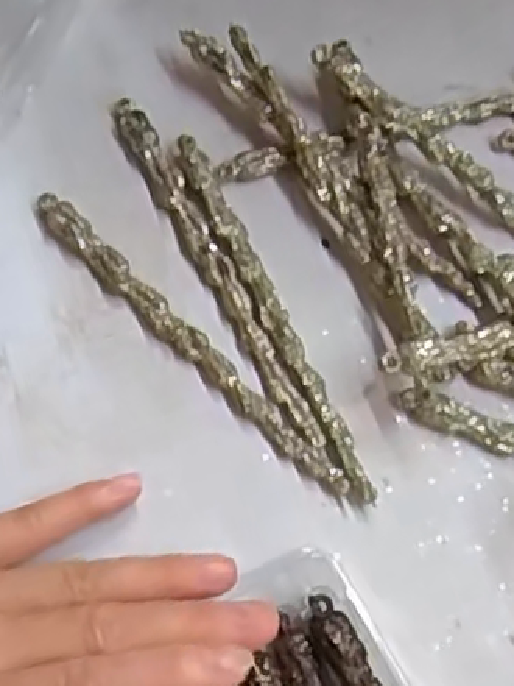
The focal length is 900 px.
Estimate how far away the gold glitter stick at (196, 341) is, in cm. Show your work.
Opposite edges: (38, 198), (344, 495)
Physical size ≈ 15.6 cm
Apparent size = √((344 − 38)² + (495 − 198)²) = 426 px
Distance from the camera = focal length × physical size / apparent size = 900 × 15.6 / 426 = 33.0 cm
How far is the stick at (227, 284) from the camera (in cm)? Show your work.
Opposite edges: (118, 101), (316, 447)
Physical size ≈ 14.9 cm
Apparent size = √((316 − 118)² + (447 − 101)²) = 399 px
Distance from the camera = focal length × physical size / apparent size = 900 × 14.9 / 399 = 33.6 cm
